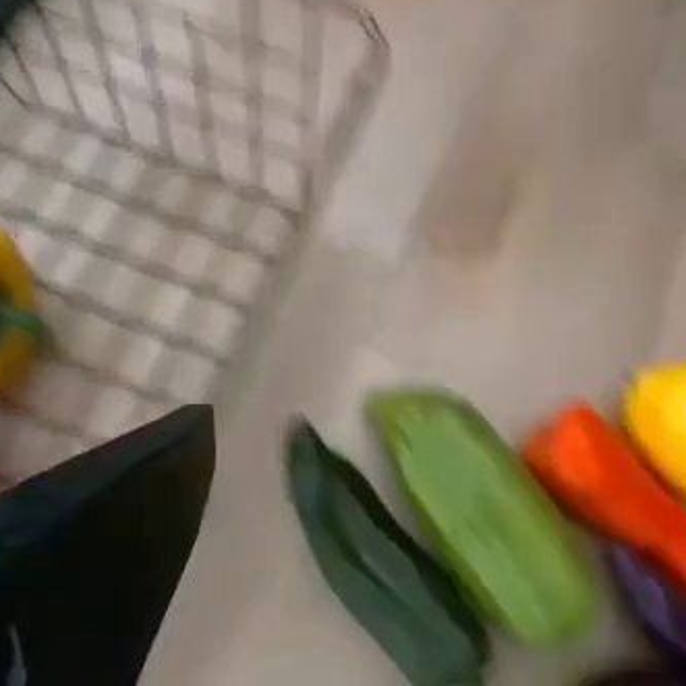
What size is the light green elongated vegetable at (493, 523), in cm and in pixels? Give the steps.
Real size ≈ 12.6 cm
Edge pixels: (393, 389), (577, 635)
Size in pixels = √((577 − 393)² + (635 − 389)²) = 307 px
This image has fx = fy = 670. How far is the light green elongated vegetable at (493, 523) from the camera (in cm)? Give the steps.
Distance from the camera = focal length × real size / size in pixels = 670 × 12.6 / 307 = 27.5 cm
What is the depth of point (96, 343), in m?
0.32
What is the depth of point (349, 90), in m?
0.38
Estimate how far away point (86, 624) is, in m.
0.07
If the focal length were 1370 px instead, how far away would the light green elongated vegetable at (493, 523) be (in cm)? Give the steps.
Distance from the camera = focal length × real size / size in pixels = 1370 × 12.6 / 307 = 56.2 cm
